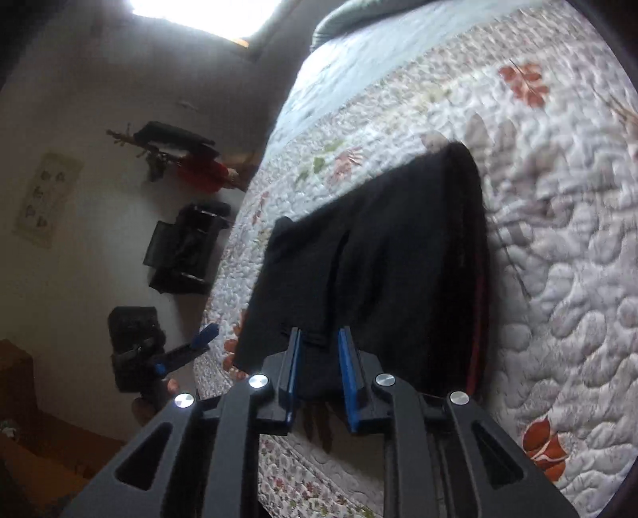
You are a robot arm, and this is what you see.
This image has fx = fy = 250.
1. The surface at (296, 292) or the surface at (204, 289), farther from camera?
surface at (204, 289)
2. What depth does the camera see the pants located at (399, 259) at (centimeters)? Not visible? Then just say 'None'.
13.1
